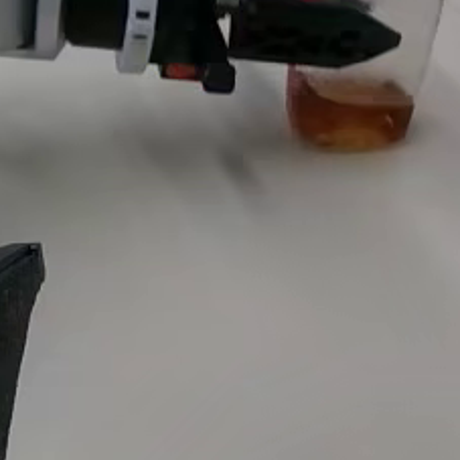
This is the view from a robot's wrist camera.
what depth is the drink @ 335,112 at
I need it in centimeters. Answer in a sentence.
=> Measured from the camera, the drink @ 335,112 is 36.5 centimeters away.
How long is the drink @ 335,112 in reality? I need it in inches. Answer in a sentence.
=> The estimate for the length of the drink @ 335,112 is 2.2 inches.
